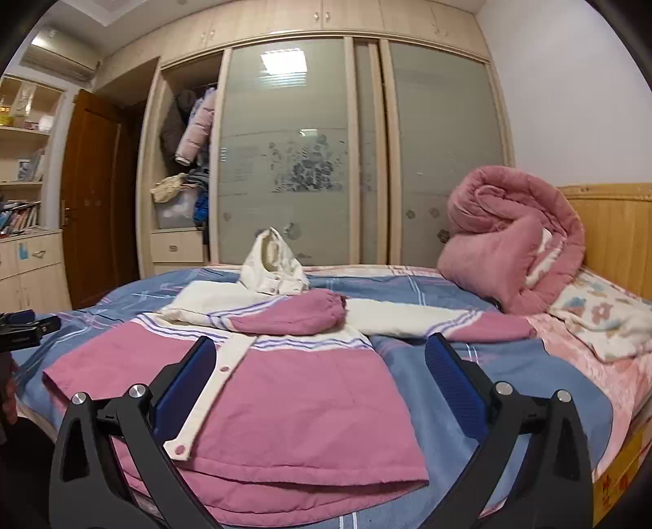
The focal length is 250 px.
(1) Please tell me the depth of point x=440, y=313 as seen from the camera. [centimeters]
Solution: 55.1 cm
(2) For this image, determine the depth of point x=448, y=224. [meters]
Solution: 1.264 m
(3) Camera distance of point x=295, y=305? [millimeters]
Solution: 553 mm
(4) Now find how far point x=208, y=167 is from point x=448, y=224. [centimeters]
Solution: 147.6 cm
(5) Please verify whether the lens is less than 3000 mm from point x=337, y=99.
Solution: Yep
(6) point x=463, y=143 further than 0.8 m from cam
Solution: Yep
